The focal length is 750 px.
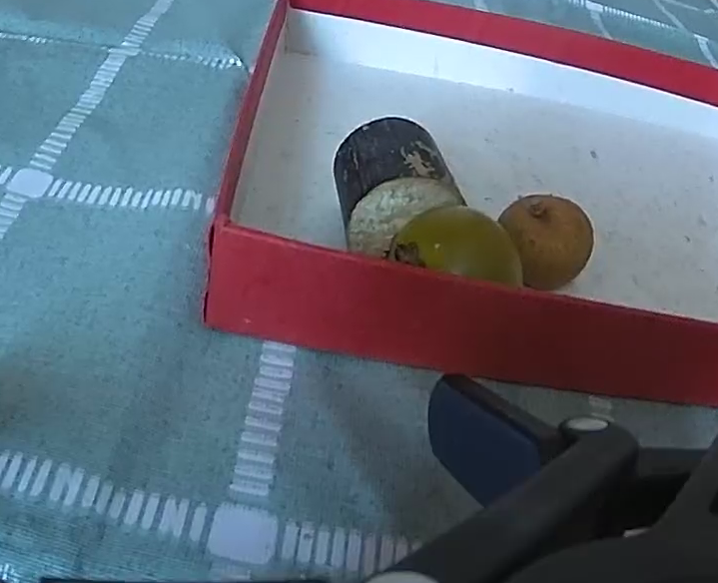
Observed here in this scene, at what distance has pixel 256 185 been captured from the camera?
238 millimetres

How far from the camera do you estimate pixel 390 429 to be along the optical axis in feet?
0.582

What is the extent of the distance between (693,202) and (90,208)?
239 millimetres

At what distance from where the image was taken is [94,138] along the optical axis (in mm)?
245

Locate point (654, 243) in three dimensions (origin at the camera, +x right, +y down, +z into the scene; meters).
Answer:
(0.111, -0.015, 0.263)

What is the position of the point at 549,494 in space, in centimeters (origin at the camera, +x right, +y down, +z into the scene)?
(2.4, 2.5, 8.7)

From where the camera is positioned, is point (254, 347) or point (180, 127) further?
point (180, 127)

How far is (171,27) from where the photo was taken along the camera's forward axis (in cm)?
32.5

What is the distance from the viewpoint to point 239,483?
0.157 meters

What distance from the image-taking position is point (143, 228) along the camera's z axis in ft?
0.700

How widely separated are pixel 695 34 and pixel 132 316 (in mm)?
490

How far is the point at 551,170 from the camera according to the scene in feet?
0.933

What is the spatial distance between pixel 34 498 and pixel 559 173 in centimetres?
22.3

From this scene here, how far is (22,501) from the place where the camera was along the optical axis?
0.138m

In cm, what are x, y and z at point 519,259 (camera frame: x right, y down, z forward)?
(4.2, -0.8, 19.3)

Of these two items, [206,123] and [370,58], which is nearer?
[206,123]

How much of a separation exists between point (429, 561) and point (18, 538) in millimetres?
96

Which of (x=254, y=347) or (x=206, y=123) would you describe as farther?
(x=206, y=123)

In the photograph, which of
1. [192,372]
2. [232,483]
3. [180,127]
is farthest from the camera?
[180,127]

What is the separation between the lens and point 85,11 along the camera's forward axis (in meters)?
0.324

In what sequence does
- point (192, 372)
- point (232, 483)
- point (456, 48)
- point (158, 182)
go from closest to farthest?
point (232, 483) < point (192, 372) < point (158, 182) < point (456, 48)

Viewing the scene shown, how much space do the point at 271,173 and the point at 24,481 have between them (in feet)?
0.450
